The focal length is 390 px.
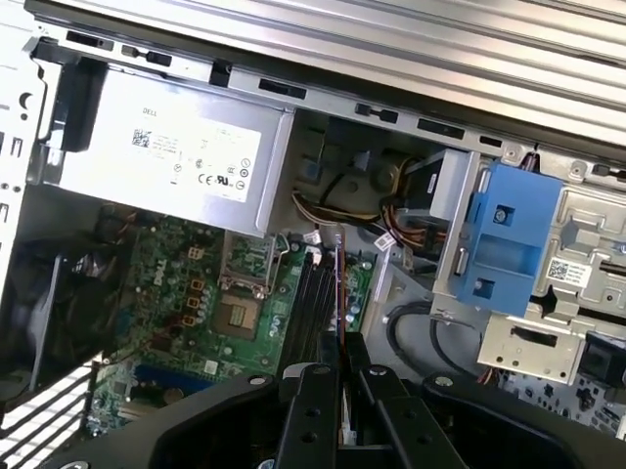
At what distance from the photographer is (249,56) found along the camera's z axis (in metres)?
0.21

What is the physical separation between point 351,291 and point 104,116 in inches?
9.97

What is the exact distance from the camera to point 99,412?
1.282ft

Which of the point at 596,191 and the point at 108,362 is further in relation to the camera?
the point at 108,362

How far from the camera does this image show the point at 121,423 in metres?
0.39

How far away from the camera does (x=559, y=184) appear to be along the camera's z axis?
0.22 m

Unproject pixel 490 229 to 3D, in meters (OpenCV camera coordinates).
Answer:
(0.100, -0.006, 0.218)

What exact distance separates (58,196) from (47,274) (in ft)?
0.17

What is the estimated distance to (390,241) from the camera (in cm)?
34.9

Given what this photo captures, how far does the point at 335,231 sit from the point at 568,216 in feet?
0.66

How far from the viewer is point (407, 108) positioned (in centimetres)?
21.5

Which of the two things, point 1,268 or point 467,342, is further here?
point 467,342

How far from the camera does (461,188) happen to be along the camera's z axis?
0.23m

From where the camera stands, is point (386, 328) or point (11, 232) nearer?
point (11, 232)

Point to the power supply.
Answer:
[167, 148]

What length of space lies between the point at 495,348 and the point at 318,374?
0.16m

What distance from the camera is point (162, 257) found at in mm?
377

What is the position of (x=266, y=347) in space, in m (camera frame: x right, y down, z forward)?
(-0.047, 0.108, 0.383)
